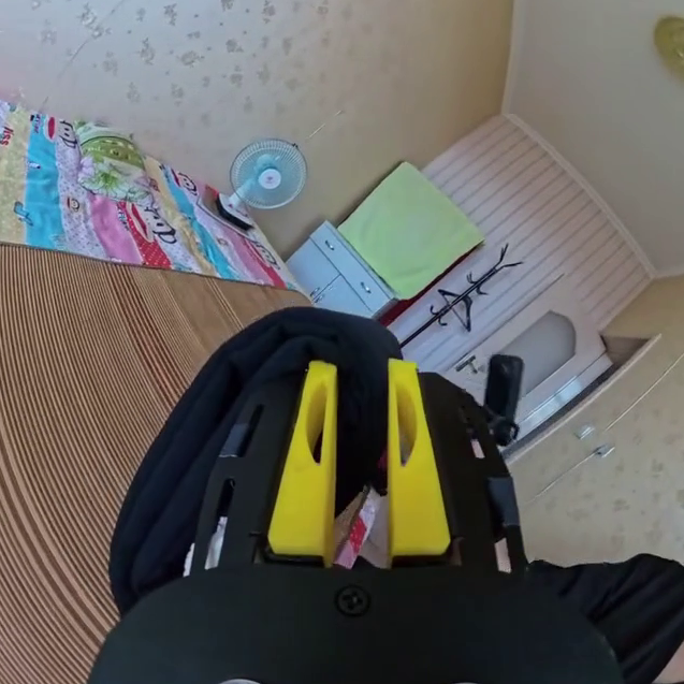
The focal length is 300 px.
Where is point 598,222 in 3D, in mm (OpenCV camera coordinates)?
(2245, -1122, 1970)

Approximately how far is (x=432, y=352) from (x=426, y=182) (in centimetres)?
137.0

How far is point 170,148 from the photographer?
99.2cm

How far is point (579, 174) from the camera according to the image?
6.448 ft

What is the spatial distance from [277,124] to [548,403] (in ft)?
9.021

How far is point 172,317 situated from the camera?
60.2 centimetres

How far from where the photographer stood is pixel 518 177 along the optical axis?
2174 millimetres

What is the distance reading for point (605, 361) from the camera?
77.08 inches

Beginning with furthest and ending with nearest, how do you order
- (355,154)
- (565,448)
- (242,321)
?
(355,154)
(565,448)
(242,321)

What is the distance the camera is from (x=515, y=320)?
86.21 inches

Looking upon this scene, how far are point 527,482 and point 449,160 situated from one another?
259.3cm

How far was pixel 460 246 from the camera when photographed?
208.3 centimetres

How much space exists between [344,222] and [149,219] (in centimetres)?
176.9

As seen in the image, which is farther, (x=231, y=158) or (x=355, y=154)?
(x=355, y=154)

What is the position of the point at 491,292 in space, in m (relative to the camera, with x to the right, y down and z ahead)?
(1.207, -0.419, 2.264)

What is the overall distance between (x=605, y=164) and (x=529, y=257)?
3.533 ft

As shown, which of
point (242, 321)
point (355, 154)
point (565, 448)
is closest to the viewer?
point (242, 321)

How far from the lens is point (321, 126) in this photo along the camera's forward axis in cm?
143.8

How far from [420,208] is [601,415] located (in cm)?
186.1

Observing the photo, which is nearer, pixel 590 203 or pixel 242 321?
pixel 242 321

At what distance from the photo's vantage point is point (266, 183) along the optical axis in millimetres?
1217

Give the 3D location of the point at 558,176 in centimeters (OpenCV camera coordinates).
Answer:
(190.1, -154.1, 205.7)

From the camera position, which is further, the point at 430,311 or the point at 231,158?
the point at 430,311
